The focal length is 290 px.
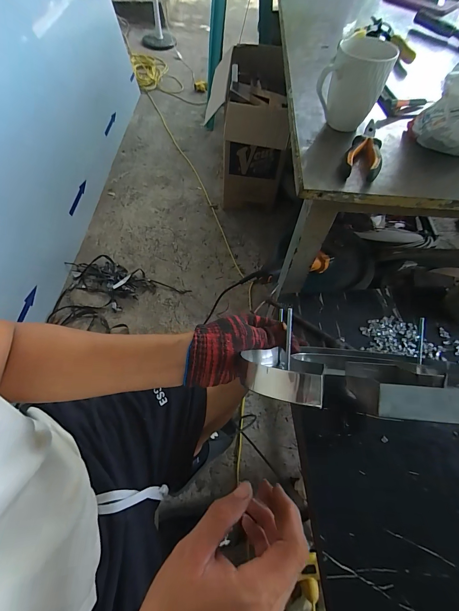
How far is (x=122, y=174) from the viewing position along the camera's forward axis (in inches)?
60.97

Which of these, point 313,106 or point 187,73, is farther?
point 187,73

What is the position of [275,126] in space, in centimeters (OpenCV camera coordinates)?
(16.3, -63.3, 101.2)

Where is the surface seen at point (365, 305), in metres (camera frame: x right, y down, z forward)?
(0.246, 0.000, 0.519)

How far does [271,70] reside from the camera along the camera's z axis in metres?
1.27

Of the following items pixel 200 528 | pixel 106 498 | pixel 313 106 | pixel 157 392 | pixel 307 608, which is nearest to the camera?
pixel 200 528

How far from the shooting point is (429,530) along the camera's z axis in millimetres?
361

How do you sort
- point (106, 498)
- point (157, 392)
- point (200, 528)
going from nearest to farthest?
point (200, 528) < point (106, 498) < point (157, 392)

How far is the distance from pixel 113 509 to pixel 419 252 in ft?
3.25

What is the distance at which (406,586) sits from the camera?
1.097 ft

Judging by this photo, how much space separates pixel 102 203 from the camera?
56.49 inches

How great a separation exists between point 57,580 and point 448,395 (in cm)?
37.0

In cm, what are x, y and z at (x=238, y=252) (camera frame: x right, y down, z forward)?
(4.4, -25.2, 135.6)

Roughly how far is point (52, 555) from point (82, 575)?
0.173 feet

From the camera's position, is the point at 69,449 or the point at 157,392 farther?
the point at 157,392

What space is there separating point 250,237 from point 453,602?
4.179 feet

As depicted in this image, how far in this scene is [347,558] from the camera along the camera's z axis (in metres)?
0.35

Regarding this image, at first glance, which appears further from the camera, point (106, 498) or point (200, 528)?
point (106, 498)

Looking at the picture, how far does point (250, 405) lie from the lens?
999 millimetres

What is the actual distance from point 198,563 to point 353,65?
0.60 meters

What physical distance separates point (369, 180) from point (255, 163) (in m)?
0.94

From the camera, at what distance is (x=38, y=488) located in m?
0.30

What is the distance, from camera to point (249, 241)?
1.40 m
